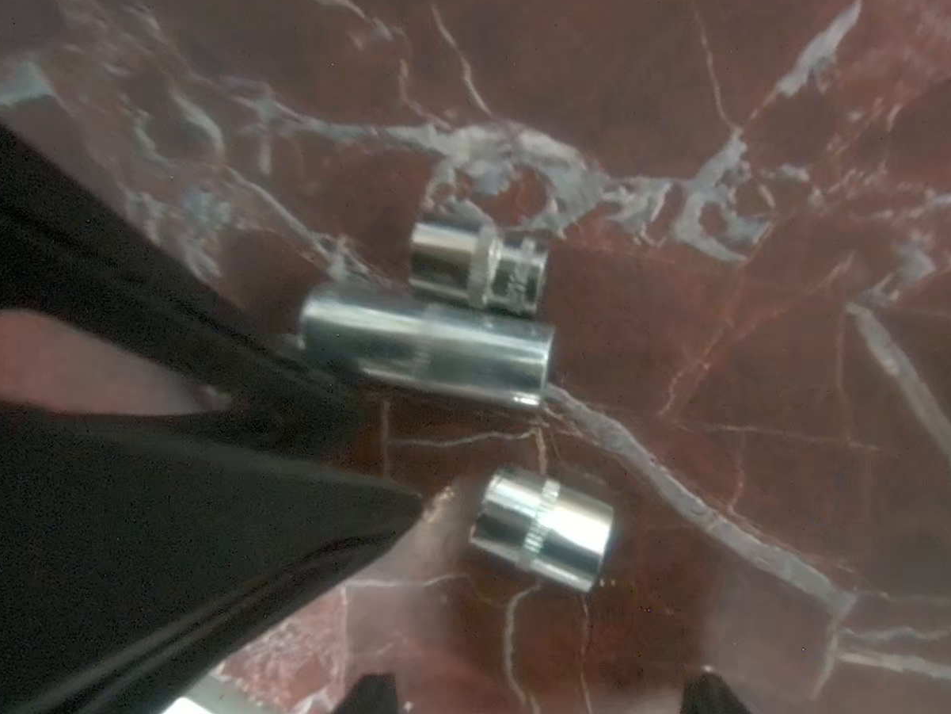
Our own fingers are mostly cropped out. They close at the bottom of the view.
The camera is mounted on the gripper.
The tool-frame vertical offset from the gripper line to the shorter socket at pixel <545, 527> comes out to 0.021 meters up.
